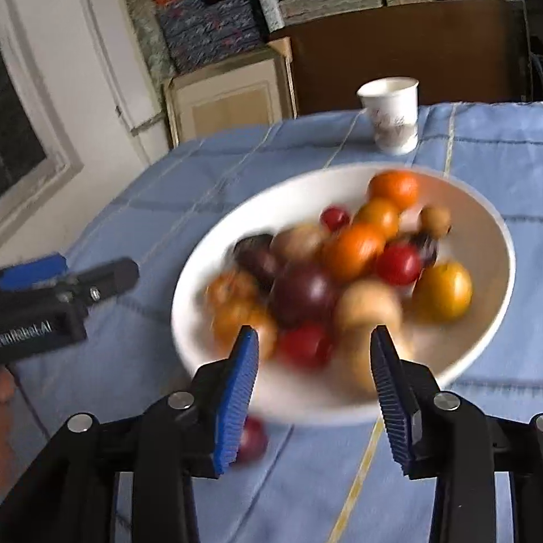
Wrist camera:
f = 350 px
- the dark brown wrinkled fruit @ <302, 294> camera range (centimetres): 20
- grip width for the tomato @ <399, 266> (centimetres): 3
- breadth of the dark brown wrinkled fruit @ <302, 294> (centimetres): 4
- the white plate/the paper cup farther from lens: paper cup
